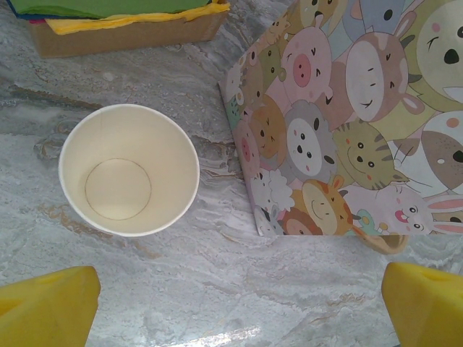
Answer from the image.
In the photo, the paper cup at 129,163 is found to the left of the gripper.
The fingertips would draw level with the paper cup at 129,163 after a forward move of 19.1 centimetres.
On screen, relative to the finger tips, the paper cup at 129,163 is higher.
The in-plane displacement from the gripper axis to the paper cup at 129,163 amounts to 11.0 centimetres to the left and 4.1 centimetres down.
